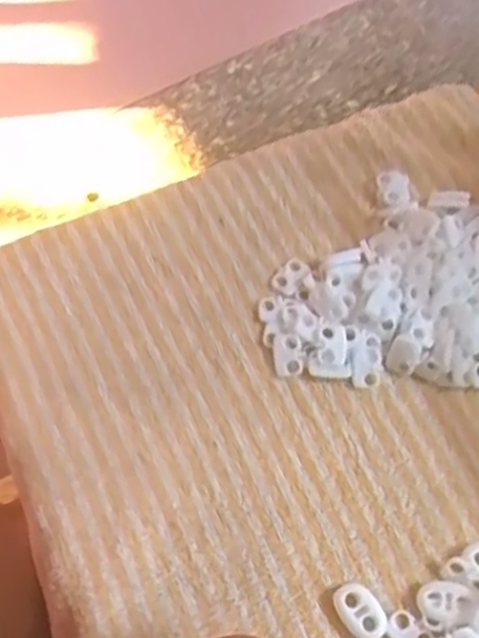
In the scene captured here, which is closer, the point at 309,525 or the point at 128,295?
the point at 309,525

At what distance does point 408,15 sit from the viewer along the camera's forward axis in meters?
1.14

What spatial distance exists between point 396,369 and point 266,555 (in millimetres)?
98

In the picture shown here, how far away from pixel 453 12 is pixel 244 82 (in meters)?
0.35

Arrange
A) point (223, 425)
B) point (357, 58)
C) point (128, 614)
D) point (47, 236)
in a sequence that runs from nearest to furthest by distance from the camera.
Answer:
point (128, 614)
point (223, 425)
point (47, 236)
point (357, 58)

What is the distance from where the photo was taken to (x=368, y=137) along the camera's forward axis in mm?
374

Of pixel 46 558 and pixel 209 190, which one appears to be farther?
pixel 209 190

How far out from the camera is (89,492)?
29.3 centimetres

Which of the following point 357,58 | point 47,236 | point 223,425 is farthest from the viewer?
point 357,58

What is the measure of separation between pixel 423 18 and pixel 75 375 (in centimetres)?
100.6

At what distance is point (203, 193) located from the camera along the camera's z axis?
0.36 m

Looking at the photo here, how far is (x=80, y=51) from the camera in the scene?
42.20 inches

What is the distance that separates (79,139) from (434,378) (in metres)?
0.85

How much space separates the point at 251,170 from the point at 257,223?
0.103ft

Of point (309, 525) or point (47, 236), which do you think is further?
point (47, 236)

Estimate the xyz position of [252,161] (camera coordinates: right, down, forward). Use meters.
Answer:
(0.006, -0.079, 0.376)

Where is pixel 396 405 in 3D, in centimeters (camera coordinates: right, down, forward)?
(6.7, 3.7, 31.6)

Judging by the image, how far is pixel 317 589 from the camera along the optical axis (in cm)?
28.2

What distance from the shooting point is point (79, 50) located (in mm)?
1071

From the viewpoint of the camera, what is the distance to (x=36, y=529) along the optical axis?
0.956 feet

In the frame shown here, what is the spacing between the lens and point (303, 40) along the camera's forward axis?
1.12m

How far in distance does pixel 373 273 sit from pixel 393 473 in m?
0.09

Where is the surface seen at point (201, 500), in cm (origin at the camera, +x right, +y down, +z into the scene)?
(-1.5, 7.4, 29.2)
